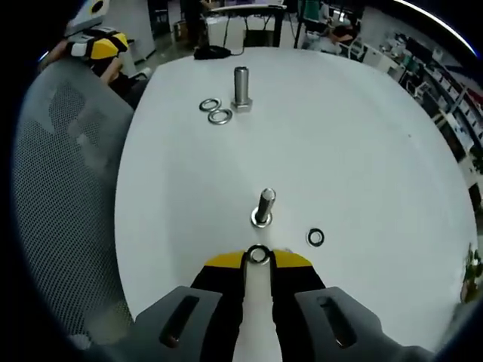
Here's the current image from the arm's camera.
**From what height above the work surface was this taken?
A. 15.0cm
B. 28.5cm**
A

